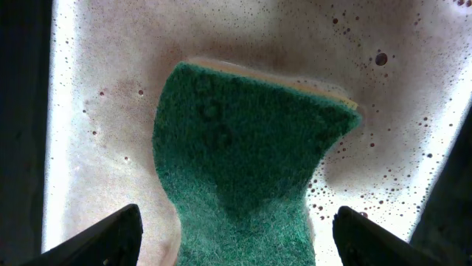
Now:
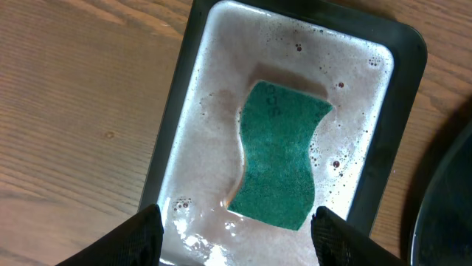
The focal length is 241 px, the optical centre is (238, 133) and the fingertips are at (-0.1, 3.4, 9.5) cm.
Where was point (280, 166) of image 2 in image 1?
[240, 249]
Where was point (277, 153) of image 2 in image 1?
[232, 224]
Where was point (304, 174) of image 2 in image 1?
[296, 249]
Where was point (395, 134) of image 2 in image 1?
out of view
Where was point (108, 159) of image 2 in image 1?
out of view
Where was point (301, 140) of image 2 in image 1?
[285, 192]
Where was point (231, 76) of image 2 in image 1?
[138, 49]
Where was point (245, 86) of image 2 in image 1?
[166, 72]
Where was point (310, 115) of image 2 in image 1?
[306, 139]
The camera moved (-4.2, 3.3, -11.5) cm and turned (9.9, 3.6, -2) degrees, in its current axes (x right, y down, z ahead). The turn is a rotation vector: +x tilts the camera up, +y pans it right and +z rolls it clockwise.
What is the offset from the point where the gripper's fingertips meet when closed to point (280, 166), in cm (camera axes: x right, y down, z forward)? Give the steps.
Same point in image 1: (240, 249)
Lens distortion: small
With the camera's turn undone = (240, 249) rotated by (-9.9, -3.6, 2) degrees = (219, 306)
Parallax in y = 306 - 166 = 140 px
Pixels from centre = 306 - 133 = 173 px
Depth = (focal length * move down - pixels from centre * move ahead) / parallax = (241 * 3.3 - 173 * (-11.5)) / 140 = (795.3 - (-1989.5)) / 140 = 2784.8 / 140 = 19.9 cm
Right of the camera = (x - centre x) * depth / focal length = (280 - 238) * 19.9 / 241 = 3.5 cm
Down from the camera = (y - centre y) * depth / focal length = (166 - 133) * 19.9 / 241 = 2.7 cm
From the fingertips = (right, down, depth) - fingertips = (3.5, 2.7, 19.9) - (-0.1, 3.4, 9.5) = (3.6, -0.7, 10.4) cm
Between the fingers? no
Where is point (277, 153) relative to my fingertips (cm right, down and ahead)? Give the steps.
Same point in image 1: (232, 224)
Lens distortion: small
With the camera's turn undone = (232, 224) rotated by (-9.9, -3.6, 2) degrees = (211, 275)
Parallax in y = 275 - 153 = 122 px
Pixels from centre = 275 - 133 = 142 px
Depth = (focal length * move down - pixels from centre * move ahead) / parallax = (241 * 3.3 - 142 * (-11.5)) / 122 = (795.3 - (-1633)) / 122 = 2428.3 / 122 = 19.9 cm
Right of the camera = (x - centre x) * depth / focal length = (277 - 238) * 19.9 / 241 = 3.2 cm
Down from the camera = (y - centre y) * depth / focal length = (153 - 133) * 19.9 / 241 = 1.7 cm
From the fingertips = (right, down, depth) - fingertips = (3.2, 1.7, 19.9) - (-0.1, 3.4, 9.5) = (3.3, -1.7, 10.4) cm
Between the fingers? no
